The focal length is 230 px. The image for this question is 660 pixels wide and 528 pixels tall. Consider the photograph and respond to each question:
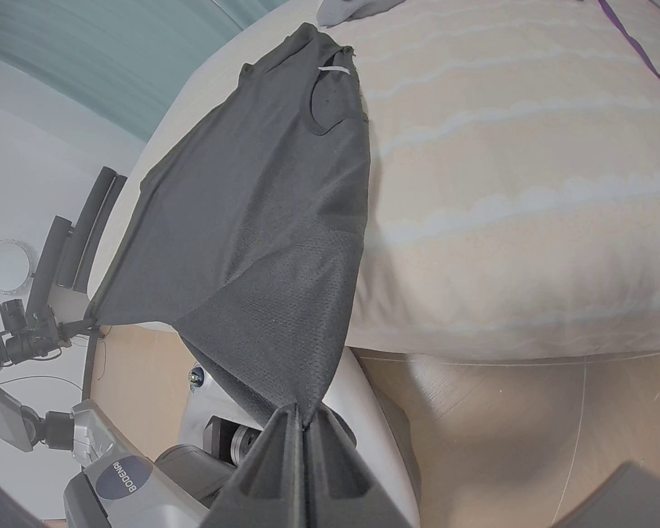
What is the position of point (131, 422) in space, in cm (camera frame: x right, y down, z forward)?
(-118.9, 95.7, 91.9)

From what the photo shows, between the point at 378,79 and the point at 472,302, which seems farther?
the point at 378,79

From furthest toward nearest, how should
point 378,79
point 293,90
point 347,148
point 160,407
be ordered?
1. point 160,407
2. point 293,90
3. point 378,79
4. point 347,148

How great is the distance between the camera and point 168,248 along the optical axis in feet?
0.927

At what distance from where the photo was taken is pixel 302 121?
22.4cm

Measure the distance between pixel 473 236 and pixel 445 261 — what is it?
2.2cm

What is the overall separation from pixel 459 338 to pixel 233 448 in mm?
483

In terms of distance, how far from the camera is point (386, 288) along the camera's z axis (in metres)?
0.150

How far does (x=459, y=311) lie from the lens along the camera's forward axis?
0.435ft

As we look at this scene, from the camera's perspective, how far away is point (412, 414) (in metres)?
0.430

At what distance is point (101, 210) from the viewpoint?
1577 millimetres

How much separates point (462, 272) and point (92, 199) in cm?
272.2

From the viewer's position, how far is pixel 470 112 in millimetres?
149

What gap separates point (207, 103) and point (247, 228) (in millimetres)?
526

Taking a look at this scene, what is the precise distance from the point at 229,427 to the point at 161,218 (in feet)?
1.400

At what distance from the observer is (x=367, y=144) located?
7.09 inches

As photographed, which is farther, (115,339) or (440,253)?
(115,339)

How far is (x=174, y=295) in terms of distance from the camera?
0.240m

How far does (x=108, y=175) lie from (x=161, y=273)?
2.494 m

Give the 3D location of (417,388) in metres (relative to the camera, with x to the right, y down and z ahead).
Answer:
(0.192, 0.258, 0.450)

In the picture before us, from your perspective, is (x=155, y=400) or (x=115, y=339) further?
(x=115, y=339)

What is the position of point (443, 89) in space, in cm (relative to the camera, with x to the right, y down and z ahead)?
(10.0, -14.9, 16.9)

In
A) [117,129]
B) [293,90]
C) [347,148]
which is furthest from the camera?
[117,129]
